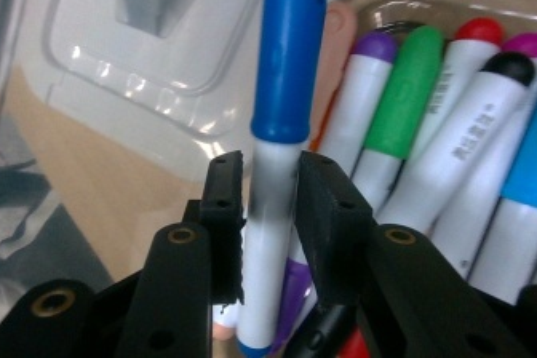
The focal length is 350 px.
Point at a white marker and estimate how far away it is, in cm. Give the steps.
Pixel: (435, 171)
Edges: (440, 130), (477, 158)
Apparent span = √((477 - 440)² + (158 - 130)²) = 46 px
True span ≈ 1.4 cm
Depth = focal length × true span / apparent span = 350 × 1.4 / 46 = 10.7 cm
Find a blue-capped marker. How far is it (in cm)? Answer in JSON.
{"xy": [294, 13], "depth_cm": 8.5}
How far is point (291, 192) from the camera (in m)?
0.100
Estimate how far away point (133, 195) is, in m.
0.193
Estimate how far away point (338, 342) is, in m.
0.121
